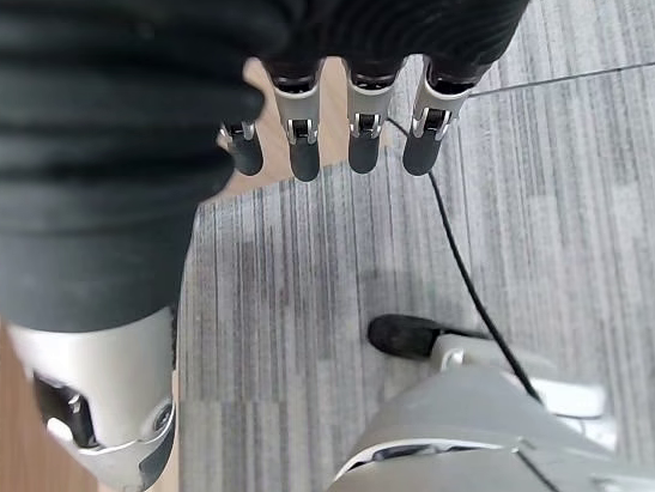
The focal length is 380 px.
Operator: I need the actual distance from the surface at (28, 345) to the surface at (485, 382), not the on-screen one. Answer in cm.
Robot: ~22.1 cm
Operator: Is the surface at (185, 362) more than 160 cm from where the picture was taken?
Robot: No
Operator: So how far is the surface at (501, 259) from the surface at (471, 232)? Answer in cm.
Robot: ~5.7 cm
